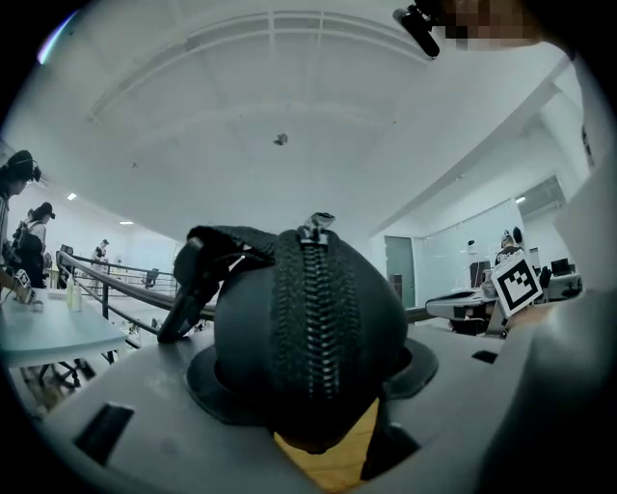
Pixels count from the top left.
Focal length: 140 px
Which lies at the greater depth: the spot at pixel column 246, row 156 or the spot at pixel column 429, row 215?
The spot at pixel column 429, row 215.
which one closer to camera, the spot at pixel column 431, row 233 or the spot at pixel column 425, row 196?
The spot at pixel column 425, row 196.
distance from camera to the spot at pixel column 332, row 170, in m?
3.03 m.
I need to know: is the spot at pixel column 349, row 122 over 0.9 m from the camera? Answer yes or no.
Yes.
how far away is the spot at pixel column 199, row 127 from the camera in this shot
Use m.
1.79 m.
Taking depth into account, what's the distance between the spot at pixel column 431, row 233 and the spot at pixel column 332, row 170, in m?
3.01 m.
